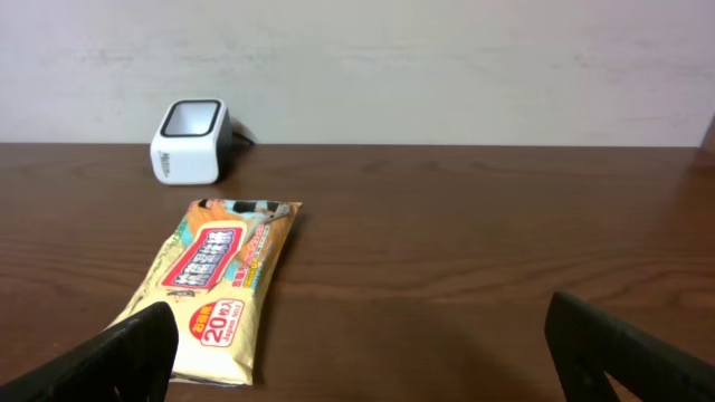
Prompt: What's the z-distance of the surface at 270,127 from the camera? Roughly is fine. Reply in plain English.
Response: From where the picture was taken, the surface at 270,127 is about 24 in away.

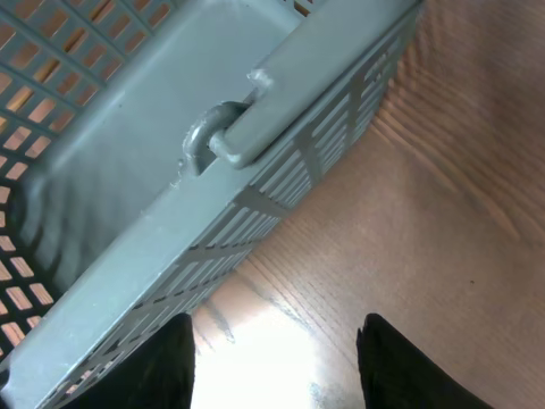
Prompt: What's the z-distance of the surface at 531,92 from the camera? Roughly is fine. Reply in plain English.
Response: From where the picture was taken, the surface at 531,92 is about 13 in away.

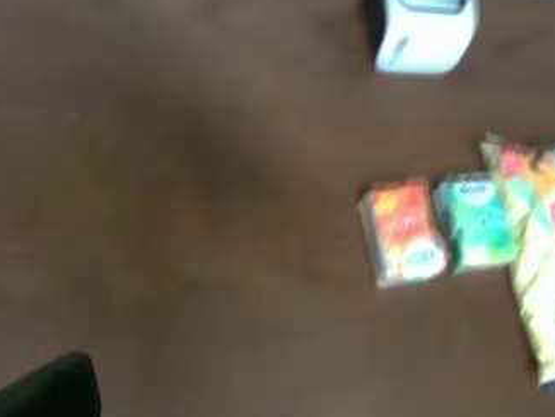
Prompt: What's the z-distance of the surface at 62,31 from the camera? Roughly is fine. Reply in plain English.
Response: From where the picture was taken, the surface at 62,31 is about 18 in away.

